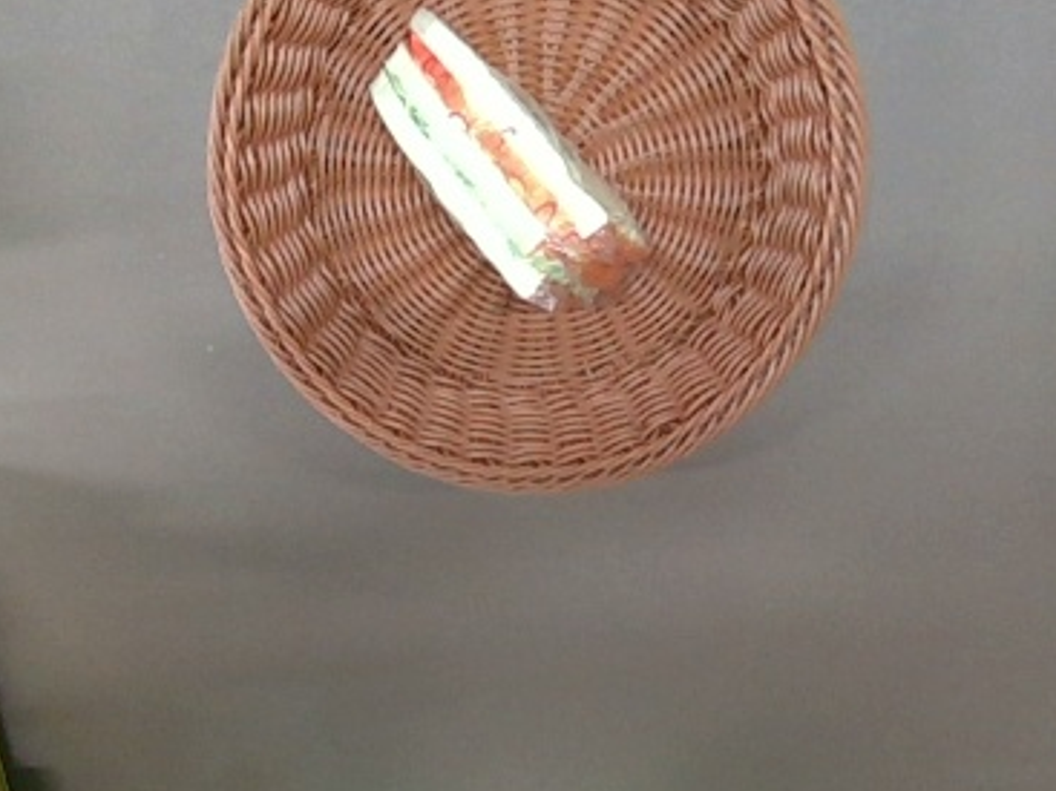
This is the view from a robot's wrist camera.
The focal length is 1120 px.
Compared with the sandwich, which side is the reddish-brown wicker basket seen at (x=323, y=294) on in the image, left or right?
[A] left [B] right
A
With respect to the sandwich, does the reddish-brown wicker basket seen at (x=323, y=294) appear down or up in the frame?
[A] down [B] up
A
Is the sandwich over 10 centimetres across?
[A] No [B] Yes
A
